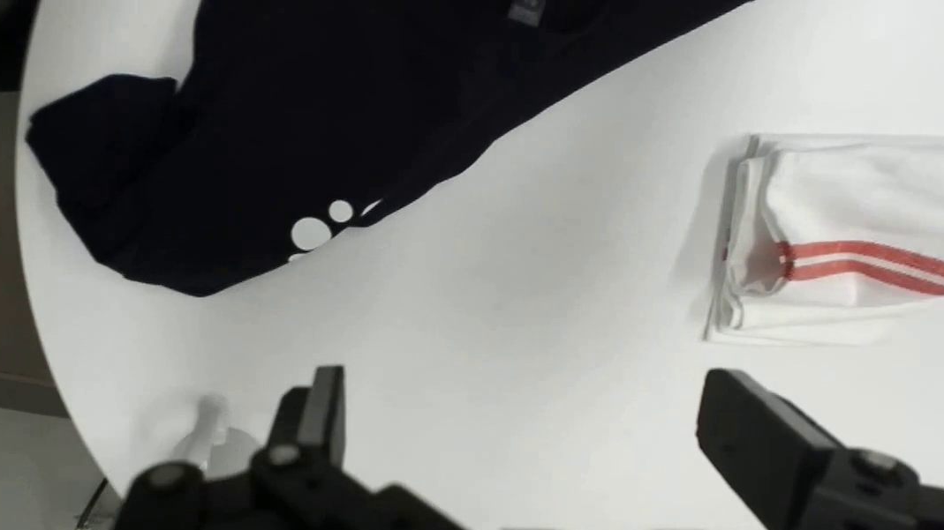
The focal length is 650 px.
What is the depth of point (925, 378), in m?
0.514
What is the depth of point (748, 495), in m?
0.140
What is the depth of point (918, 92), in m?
0.429
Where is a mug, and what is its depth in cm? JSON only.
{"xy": [230, 449], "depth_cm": 51.9}
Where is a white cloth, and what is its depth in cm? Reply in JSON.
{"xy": [864, 216], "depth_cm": 41.9}
